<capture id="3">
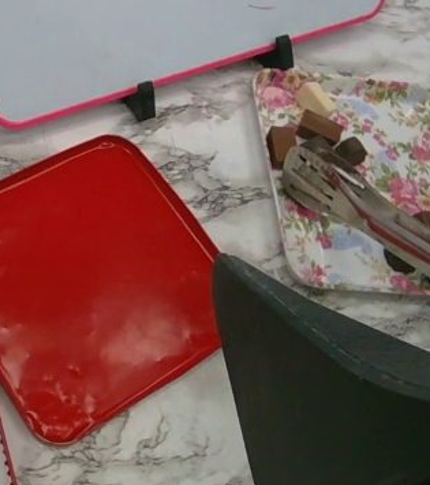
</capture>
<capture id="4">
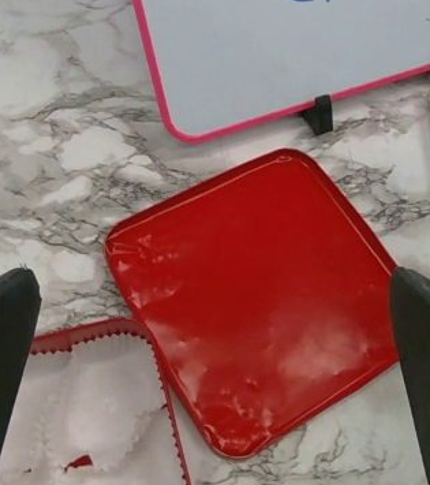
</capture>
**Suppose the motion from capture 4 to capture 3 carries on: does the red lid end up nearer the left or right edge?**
Left.

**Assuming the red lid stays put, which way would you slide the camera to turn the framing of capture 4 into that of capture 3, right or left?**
Right.

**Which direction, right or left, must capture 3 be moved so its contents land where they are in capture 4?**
Right.

